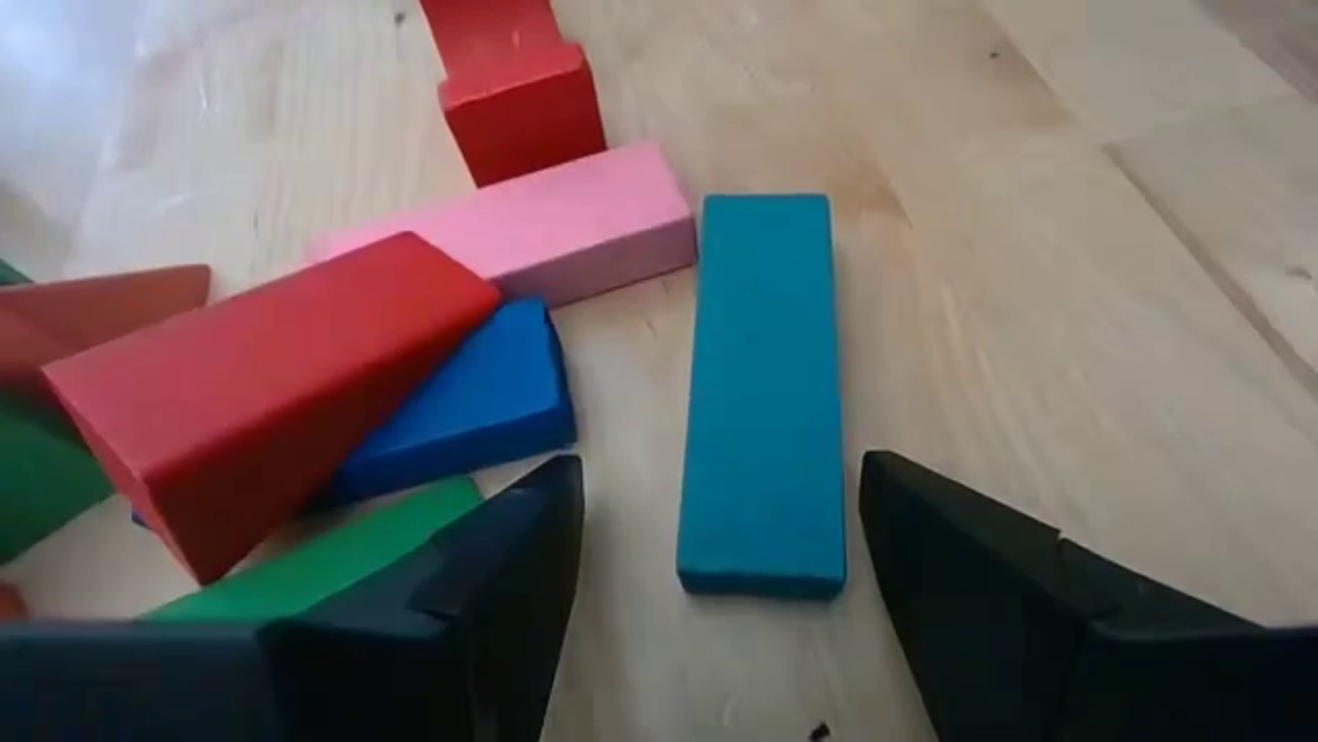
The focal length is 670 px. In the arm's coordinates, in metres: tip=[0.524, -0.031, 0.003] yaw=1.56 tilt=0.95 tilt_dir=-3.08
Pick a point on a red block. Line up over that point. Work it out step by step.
Red block: pixel (227, 402)
Spot straight below the gripper: (726, 493)
Error right in the picture ≈ -0.067 m
Error up in the picture ≈ 0.003 m
Picture right, in the arm's axes = (cos(yaw), sin(yaw)) = (cos(1.56), sin(1.56)) = (0.011, 1.000)
Picture up, in the arm's axes = (-sin(yaw), cos(yaw)) = (-1.000, 0.011)
Move = error right × picture right + error up × picture up = -0.067 × (0.011, 1.000) + 0.003 × (-1.000, 0.011) = (-0.004, -0.067) m
Goal = tip + move = (0.524, -0.031) + (-0.004, -0.067) = (0.520, -0.098) m
Length of the move = √((-0.004)² + (-0.067)²) = 0.067 m
Lined up to begin with (within 0.02 m)? 0.067 ≥ 0.02, so no
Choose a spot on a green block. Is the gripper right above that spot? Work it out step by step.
Green block: pixel (272, 590)
Spot straight below the gripper: (726, 493)
Error right in the picture ≈ -0.066 m
Error up in the picture ≈ -0.017 m
Picture right, in the arm's axes = (cos(yaw), sin(yaw)) = (cos(1.56), sin(1.56)) = (0.011, 1.000)
Picture up, in the arm's axes = (-sin(yaw), cos(yaw)) = (-1.000, 0.011)
Move = error right × picture right + error up × picture up = -0.066 × (0.011, 1.000) + (-0.017) × (-1.000, 0.011) = (0.016, -0.066) m
Goal = tip + move = (0.524, -0.031) + (0.016, -0.066) = (0.540, -0.097) m
Length of the move = √(0.016² + (-0.066)²) = 0.068 m
Lined up (within 0.02 m)? 0.068 ≥ 0.02, so no
